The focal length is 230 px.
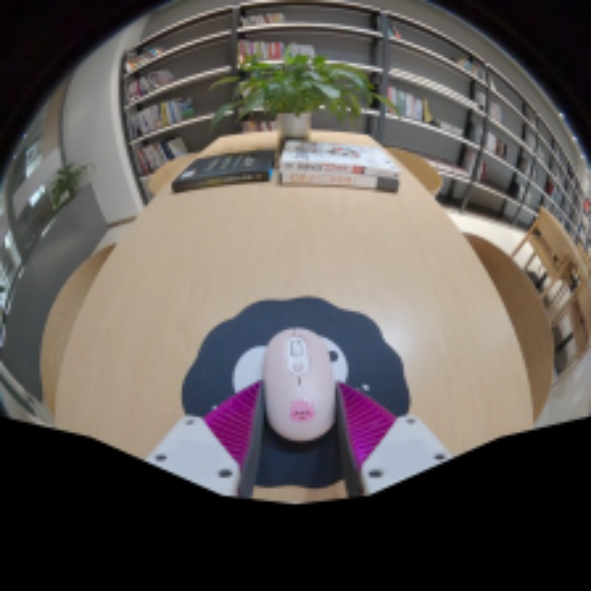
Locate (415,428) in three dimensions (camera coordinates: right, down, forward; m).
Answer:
(0.058, 0.065, 0.087)

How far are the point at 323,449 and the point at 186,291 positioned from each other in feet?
0.800

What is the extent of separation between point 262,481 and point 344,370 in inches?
5.20

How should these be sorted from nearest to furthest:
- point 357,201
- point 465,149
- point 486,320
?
point 486,320 < point 357,201 < point 465,149

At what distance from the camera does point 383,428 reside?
3.72 inches

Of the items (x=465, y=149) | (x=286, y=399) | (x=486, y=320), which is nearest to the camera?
(x=286, y=399)

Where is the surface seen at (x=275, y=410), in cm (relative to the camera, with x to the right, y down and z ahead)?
(-1.4, 8.0, 14.6)

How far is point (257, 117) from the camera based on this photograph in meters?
1.545

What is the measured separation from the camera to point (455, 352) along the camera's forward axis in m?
0.218

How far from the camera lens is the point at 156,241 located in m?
0.350

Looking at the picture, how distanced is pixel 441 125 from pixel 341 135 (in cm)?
148.9

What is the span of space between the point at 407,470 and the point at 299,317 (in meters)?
0.199

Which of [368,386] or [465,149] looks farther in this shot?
[465,149]

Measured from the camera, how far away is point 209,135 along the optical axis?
166.6 centimetres

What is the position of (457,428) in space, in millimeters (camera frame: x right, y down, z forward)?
(170, 141, 162)

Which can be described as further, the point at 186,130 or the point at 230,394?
the point at 186,130

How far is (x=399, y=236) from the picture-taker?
1.141ft

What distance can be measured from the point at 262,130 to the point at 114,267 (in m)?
1.792

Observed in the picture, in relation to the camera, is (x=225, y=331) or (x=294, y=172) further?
(x=294, y=172)

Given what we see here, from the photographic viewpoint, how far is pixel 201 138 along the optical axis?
1.676 m

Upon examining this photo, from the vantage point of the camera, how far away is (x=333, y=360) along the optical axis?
0.219m

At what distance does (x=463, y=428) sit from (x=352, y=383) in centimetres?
14.4

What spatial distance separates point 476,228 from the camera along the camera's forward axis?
1786 mm
